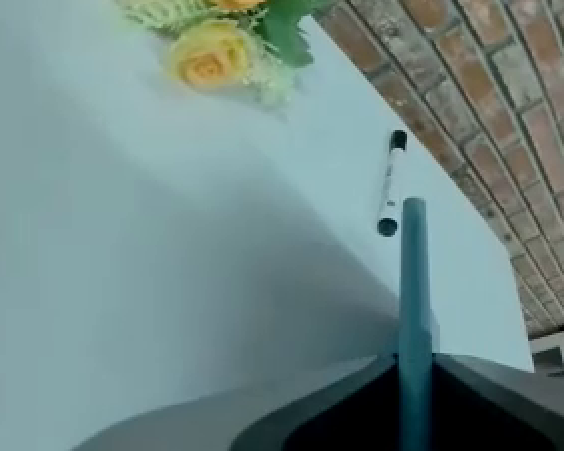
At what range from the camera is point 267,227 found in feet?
0.555

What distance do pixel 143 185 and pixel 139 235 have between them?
22mm

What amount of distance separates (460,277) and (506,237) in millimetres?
450

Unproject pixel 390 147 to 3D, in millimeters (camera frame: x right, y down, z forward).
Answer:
(108, -83, 297)

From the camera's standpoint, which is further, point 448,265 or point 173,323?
point 448,265

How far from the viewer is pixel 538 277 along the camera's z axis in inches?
26.73

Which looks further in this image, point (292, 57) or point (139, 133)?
point (292, 57)

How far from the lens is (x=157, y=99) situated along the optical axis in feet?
0.501

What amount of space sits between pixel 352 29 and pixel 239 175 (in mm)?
346

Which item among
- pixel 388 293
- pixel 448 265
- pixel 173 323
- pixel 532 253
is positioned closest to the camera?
pixel 173 323

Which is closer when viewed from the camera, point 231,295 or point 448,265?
point 231,295

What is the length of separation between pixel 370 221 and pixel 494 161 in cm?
40.4

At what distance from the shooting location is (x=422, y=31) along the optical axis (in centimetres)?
34.5

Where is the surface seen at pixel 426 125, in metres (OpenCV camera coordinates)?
(0.232, -0.173, 0.453)

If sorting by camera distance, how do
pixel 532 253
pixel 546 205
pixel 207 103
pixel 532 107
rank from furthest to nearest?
pixel 532 253, pixel 546 205, pixel 532 107, pixel 207 103

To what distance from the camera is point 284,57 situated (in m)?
0.188

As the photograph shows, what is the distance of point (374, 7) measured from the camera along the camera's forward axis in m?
0.347

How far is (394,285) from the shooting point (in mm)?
216

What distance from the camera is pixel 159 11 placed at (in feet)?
0.441

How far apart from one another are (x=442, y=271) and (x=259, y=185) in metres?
0.205

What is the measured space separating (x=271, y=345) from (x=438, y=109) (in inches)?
17.60

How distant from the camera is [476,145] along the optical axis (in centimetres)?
44.5

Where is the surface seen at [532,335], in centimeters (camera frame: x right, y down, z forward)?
(105.7, 53.7, 99.4)
